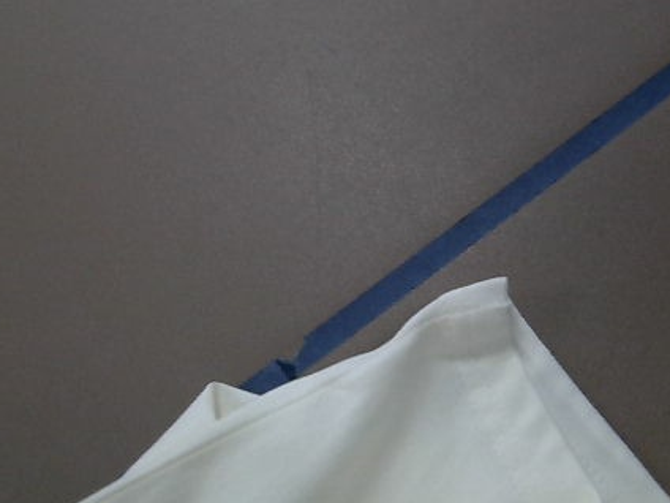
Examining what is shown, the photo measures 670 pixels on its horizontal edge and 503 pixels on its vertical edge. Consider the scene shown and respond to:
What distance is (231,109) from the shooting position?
0.971ft

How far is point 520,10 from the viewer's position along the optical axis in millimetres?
287

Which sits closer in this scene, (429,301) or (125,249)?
(429,301)

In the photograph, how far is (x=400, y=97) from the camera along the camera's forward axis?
280 millimetres

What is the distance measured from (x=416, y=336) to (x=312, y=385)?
3.6cm

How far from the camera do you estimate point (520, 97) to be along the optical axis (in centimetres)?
26.8

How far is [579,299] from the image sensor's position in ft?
0.746

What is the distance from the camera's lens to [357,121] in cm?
28.0

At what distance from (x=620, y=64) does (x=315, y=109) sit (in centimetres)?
11.4

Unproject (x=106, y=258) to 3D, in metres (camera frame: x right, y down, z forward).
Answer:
(-0.085, 0.003, 0.276)

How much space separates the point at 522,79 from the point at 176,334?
15.6 centimetres

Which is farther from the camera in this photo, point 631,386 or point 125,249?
point 125,249

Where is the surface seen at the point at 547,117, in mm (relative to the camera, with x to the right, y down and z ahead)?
(76, -48, 261)

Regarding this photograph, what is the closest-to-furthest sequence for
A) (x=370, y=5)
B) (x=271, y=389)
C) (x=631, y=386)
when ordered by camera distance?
(x=631, y=386)
(x=271, y=389)
(x=370, y=5)

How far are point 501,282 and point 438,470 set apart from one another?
0.061 meters

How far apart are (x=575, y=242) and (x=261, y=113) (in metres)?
0.131

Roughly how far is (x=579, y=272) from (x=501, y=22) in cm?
11.1

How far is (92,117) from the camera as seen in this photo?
31.1cm

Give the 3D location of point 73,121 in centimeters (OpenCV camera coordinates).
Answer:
(-11.0, -5.5, 31.2)

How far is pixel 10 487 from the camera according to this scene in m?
0.240

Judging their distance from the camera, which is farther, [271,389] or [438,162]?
[438,162]

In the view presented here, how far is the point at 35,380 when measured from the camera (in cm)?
25.8

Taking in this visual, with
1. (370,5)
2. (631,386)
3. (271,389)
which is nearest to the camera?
(631,386)
